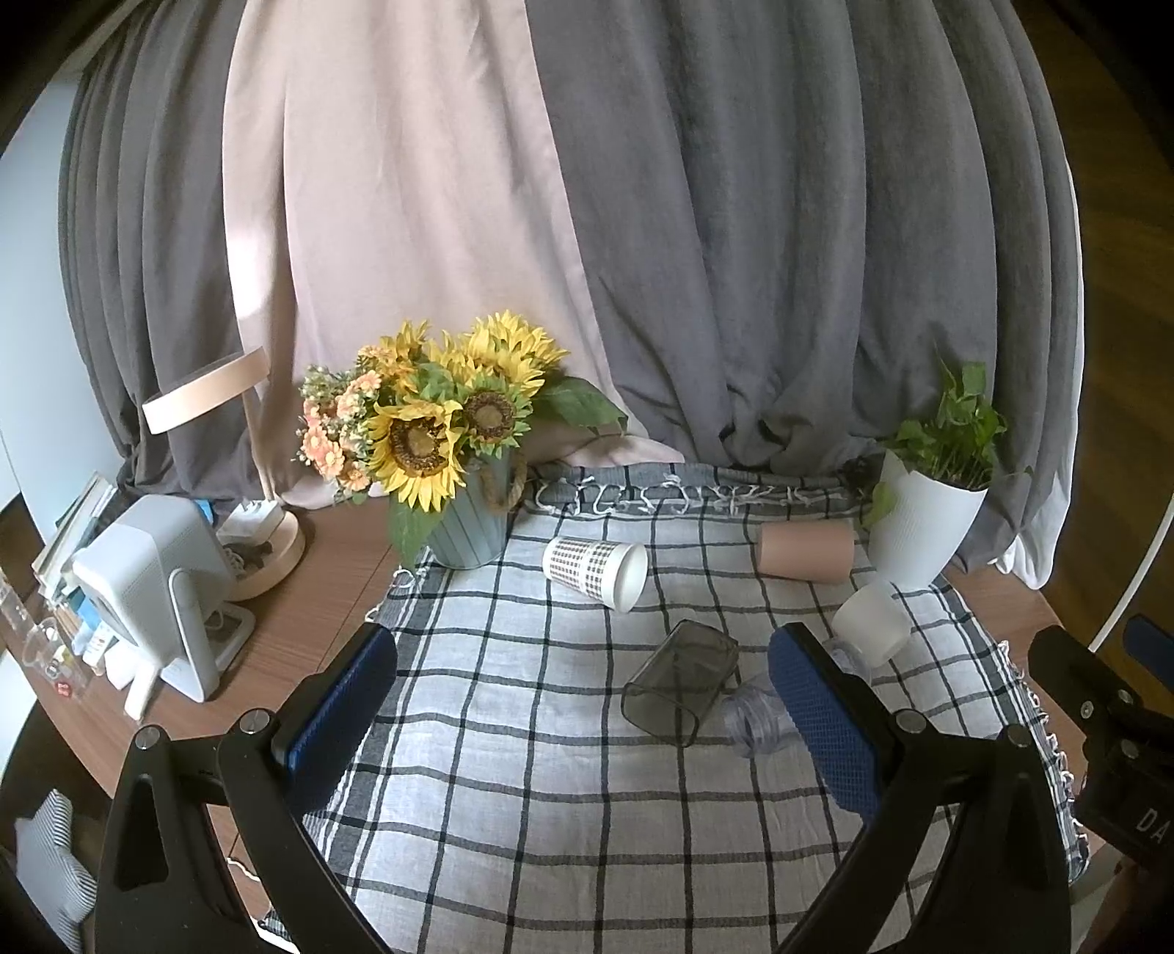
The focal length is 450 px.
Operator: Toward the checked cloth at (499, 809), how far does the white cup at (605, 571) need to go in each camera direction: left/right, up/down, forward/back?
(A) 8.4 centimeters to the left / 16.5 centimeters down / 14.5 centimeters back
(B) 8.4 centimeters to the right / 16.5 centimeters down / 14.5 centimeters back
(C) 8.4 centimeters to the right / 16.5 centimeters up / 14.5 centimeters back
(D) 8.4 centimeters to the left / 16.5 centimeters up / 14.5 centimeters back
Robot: A
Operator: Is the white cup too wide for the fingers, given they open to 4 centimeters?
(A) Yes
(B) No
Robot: A
